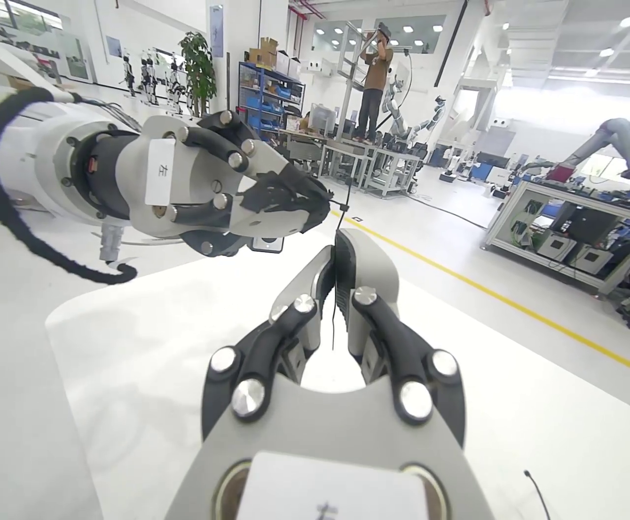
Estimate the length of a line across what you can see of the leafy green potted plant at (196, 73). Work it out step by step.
True size ≈ 52.9 cm
Opposite edges: (187, 75), (214, 70)
Size in pixels = √((214 − 187)² + (75 − 70)²) = 27 px
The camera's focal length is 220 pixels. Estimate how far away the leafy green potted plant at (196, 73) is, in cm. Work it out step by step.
Distance = focal length × true size / size in pixels = 220 × 52.9 / 27 = 431.0 cm
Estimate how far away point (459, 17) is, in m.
4.655
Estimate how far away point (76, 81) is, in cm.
423.4
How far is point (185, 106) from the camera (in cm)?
510.1
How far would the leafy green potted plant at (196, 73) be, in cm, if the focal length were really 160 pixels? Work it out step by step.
Distance = focal length × true size / size in pixels = 160 × 52.9 / 27 = 313.5 cm
